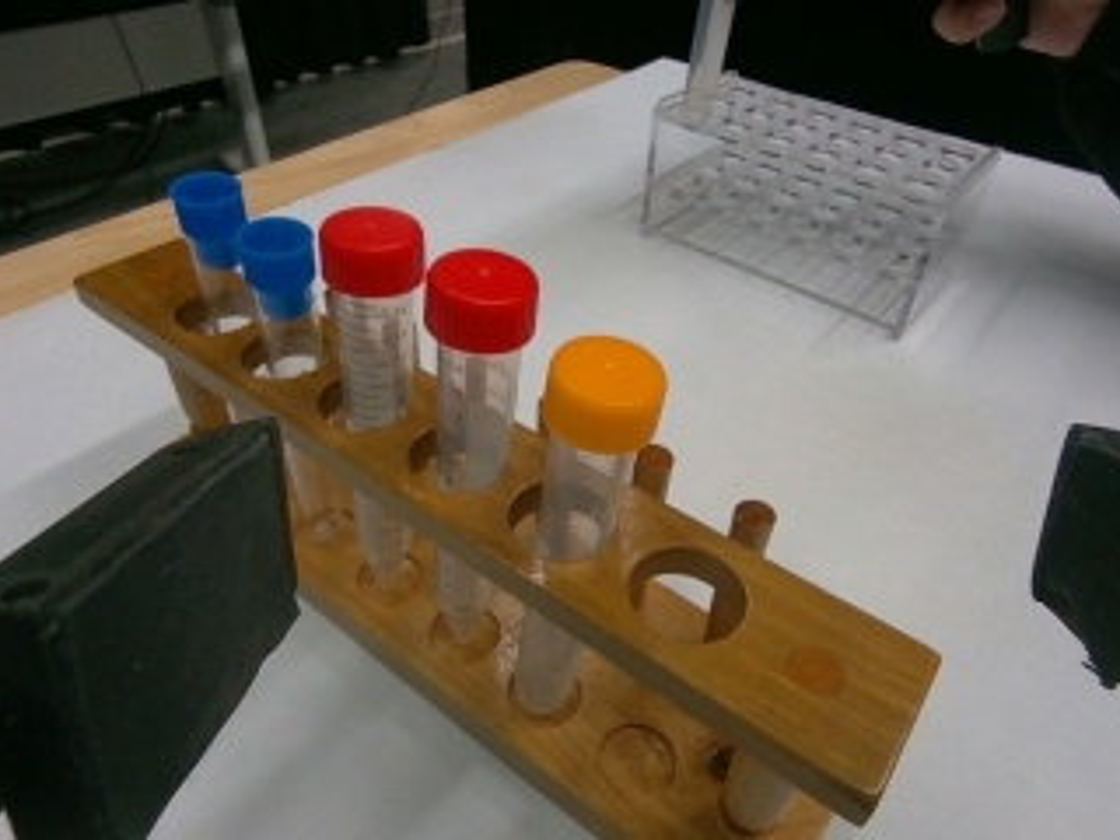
**Estimate the distance from the camera to the red cap located at (481, 281). (Unit: metres)**
roughly 0.140 m

**Determine the distance from the red cap located at (481, 281) to the orange cap located at (603, 379). (Unit: metres)**
roughly 0.031 m

**What would you say the width of the orange cap located at (603, 379) is? (Unit: metres)**
roughly 0.020 m

**Planning a pinch grasp on the red cap located at (481, 281): how wide is it? (Unit: metres)**
roughly 0.020 m

**How much distance separates the camera from the brown wooden tube rack located at (799, 687)? (Unit: metres)**
roughly 0.132 m

